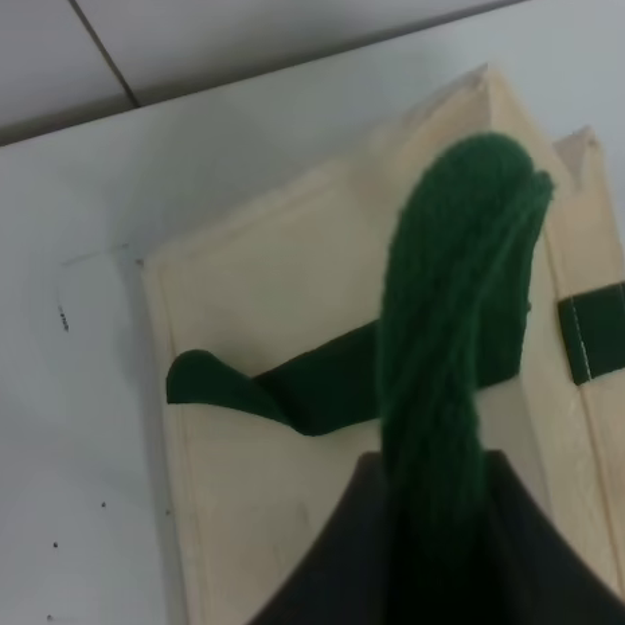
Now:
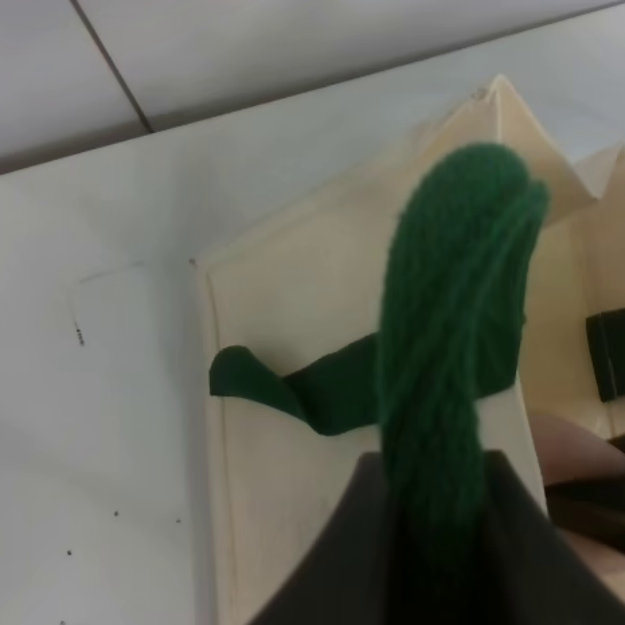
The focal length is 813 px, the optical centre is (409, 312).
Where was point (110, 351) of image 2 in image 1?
[96, 337]
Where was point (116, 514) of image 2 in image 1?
[103, 506]
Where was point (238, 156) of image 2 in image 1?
[228, 133]
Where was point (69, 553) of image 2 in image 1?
[54, 546]
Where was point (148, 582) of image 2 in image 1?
[136, 577]
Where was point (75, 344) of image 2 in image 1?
[56, 331]
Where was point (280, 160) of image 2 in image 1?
[272, 137]
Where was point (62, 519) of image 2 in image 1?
[47, 512]
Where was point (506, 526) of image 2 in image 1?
on the gripper
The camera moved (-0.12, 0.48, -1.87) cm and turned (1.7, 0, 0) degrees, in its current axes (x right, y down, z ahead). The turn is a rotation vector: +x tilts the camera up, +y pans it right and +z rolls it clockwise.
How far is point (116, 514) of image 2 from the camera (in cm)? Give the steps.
In image 1: (103, 506)
Lens distortion: small
Corrected for the turn = (103, 506) rotated by (-1.7, 0, 0) degrees = (101, 532)
Parallax in y = 532 − 514 = 18 px
Pixels from centre = 532 − 312 = 220 px
Depth = (focal length × move down − pixels from centre × move ahead) ÷ parallax = (813 × 0.48 − 220 × (-1.87)) ÷ 18 = (390.24 − (-411.4)) ÷ 18 = 801.64 ÷ 18 = 44.5 cm
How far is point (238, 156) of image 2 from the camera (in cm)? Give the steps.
In image 1: (228, 133)
Lens distortion: small
Corrected for the turn = (228, 133) rotated by (-1.7, 0, 0) degrees = (229, 158)
Parallax in x = 229 − 238 = -9 px, too small to triangulate
Estimated depth ≈ 49.7 cm
